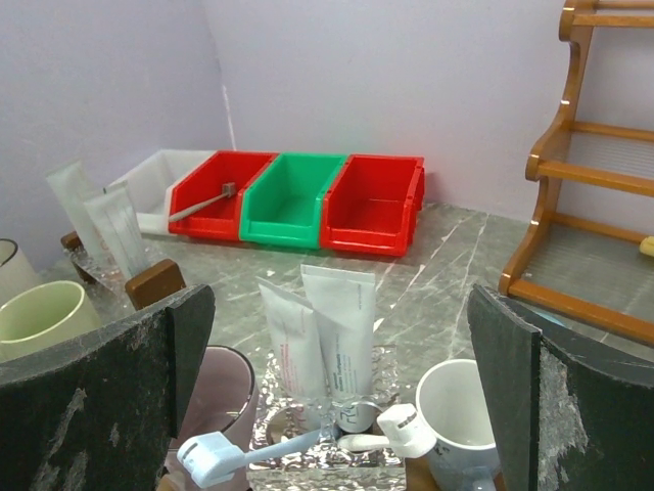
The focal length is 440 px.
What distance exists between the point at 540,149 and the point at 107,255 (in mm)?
526

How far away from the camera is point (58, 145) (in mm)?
685

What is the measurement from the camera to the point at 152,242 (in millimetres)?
712

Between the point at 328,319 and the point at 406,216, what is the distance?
305 millimetres

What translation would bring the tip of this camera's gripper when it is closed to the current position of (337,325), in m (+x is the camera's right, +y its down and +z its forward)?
(0.003, 0.035, 0.144)

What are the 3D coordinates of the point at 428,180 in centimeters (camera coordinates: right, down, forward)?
(16.5, -10.5, 70.8)

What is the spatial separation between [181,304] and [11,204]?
67.0 centimetres

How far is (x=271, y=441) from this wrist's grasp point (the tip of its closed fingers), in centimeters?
18.6

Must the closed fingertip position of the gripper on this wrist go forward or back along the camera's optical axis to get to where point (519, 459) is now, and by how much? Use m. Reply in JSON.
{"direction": "back", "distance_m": 0.049}

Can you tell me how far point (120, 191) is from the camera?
1.628ft

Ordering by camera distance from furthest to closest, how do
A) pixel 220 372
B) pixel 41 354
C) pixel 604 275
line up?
pixel 604 275 > pixel 220 372 > pixel 41 354

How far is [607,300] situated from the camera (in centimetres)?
49.0

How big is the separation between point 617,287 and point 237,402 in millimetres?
445

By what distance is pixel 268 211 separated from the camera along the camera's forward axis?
2.286ft

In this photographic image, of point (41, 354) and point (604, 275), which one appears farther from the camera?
point (604, 275)

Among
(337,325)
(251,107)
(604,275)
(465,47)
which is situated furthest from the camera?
(251,107)

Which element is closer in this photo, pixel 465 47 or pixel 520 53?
pixel 520 53

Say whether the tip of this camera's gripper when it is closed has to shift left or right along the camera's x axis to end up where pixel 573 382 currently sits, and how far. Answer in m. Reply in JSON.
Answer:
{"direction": "right", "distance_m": 0.040}

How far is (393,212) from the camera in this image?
690 mm

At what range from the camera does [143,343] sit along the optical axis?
107mm

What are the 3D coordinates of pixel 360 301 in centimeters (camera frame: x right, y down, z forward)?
(2.1, 3.5, 28.0)

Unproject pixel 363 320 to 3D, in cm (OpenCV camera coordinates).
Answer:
(2.4, 4.9, 28.7)

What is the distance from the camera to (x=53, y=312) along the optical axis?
1.620ft

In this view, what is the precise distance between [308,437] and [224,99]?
2.541ft

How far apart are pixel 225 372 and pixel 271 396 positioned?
0.067m

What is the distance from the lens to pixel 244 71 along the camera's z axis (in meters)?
0.842

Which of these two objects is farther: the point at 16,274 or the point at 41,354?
the point at 16,274
